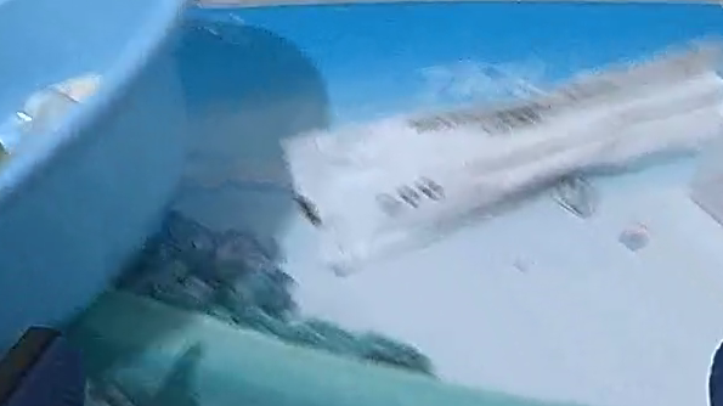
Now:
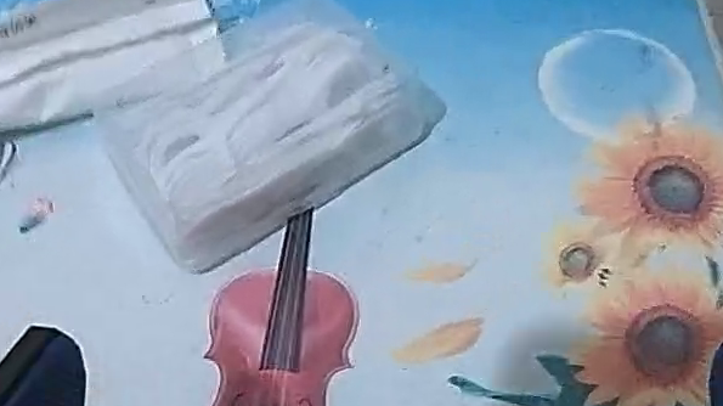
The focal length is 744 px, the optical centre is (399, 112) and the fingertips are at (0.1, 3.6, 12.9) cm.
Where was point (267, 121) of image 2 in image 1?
out of view
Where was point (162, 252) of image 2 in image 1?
out of view
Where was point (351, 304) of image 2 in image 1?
out of view
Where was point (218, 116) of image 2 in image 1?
out of view
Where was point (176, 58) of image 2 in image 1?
[711, 119]
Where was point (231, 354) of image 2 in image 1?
out of view
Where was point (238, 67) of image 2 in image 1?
out of view
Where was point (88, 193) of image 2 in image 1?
[670, 217]
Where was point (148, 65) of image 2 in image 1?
[695, 124]
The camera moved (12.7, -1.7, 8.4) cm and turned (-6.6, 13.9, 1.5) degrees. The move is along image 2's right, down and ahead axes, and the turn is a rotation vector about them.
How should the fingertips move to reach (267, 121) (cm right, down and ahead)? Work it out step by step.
Same point in image 1: out of view, so can't triangulate
Depth ≈ 19.3 cm
Right of the camera = (x - centre x) * depth / focal length = (267 - 399) * 19.3 / 744 = -3.4 cm
Down from the camera = (y - centre y) * depth / focal length = (121 - 112) * 19.3 / 744 = 0.2 cm
From the fingertips = (right, down, depth) - fingertips = (-3.4, 0.2, 19.3) - (0.1, 3.6, 12.9) = (-3.5, -3.4, 6.4) cm
Would closing now pinch that exact spot? no
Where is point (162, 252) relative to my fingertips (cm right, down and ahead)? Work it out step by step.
Same point in image 1: out of view, so can't triangulate
Depth ≈ 18.7 cm
Right of the camera ≈ -6.3 cm
Down from the camera ≈ 3.7 cm
From the fingertips = (right, down, depth) - fingertips = (-6.3, 3.7, 18.7) - (0.1, 3.6, 12.9) = (-6.4, 0.1, 5.8) cm
Would closing now pinch that exact spot? no
